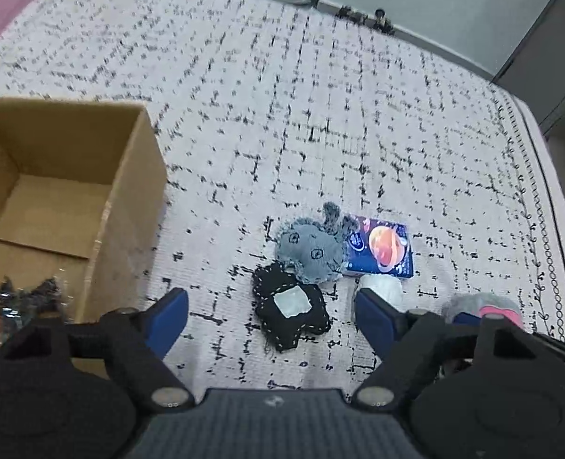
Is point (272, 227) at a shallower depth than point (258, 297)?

no

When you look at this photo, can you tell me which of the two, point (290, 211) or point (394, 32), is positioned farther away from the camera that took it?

point (394, 32)

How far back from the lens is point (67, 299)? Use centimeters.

22.1

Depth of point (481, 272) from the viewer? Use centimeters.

33.3

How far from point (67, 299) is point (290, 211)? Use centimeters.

19.9

